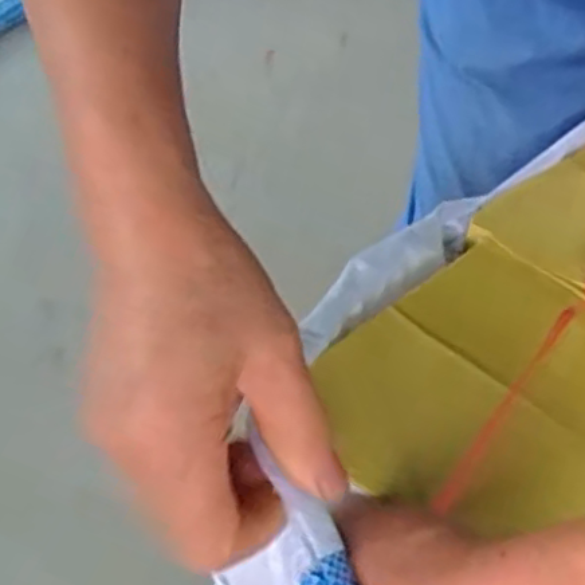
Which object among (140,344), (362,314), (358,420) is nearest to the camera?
(140,344)

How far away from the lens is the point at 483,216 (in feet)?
1.496

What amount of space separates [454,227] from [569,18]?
14.4 cm

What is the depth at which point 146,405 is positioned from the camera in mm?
256

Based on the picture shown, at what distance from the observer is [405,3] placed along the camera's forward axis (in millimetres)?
2143

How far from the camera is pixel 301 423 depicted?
276mm

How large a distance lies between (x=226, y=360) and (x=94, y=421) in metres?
0.051

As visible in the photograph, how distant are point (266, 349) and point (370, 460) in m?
0.080

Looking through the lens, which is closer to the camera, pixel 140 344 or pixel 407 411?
pixel 140 344

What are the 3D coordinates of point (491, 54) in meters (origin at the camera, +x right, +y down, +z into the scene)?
(0.123, -0.146, 0.499)

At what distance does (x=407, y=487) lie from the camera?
0.316m

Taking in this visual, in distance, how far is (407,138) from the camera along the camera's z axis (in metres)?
2.199

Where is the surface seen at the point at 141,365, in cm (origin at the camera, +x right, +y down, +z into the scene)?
(-4.8, 2.3, 25.8)

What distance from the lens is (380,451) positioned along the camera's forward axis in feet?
1.058

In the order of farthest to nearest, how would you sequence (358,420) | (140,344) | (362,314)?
(362,314)
(358,420)
(140,344)

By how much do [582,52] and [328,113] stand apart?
5.444 feet

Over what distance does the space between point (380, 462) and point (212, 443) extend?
0.288 feet

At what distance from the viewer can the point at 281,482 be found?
0.297 m

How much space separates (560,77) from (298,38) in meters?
1.620

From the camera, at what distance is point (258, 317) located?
0.268 metres

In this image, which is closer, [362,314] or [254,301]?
[254,301]

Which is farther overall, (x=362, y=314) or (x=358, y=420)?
(x=362, y=314)

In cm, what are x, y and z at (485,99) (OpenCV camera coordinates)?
(12.2, -12.1, 51.4)
